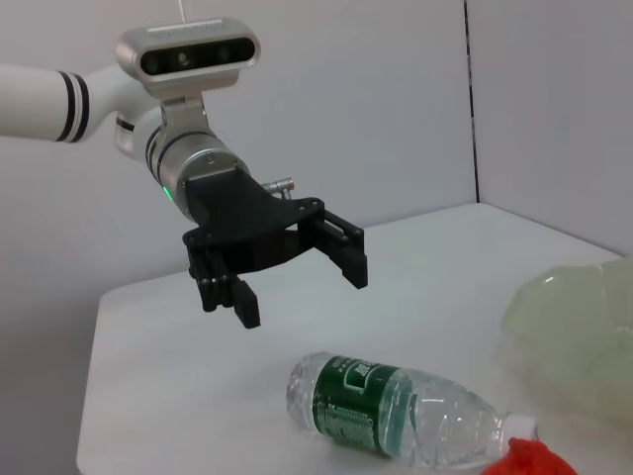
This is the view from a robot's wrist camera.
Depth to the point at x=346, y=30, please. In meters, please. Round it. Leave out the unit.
0.85
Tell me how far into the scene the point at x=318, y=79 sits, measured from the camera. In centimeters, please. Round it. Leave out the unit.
86
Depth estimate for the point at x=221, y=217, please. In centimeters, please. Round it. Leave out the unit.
36
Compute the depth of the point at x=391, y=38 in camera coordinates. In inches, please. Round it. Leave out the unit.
34
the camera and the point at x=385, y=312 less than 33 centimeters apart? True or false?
False
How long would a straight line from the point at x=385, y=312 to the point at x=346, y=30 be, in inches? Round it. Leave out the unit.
17
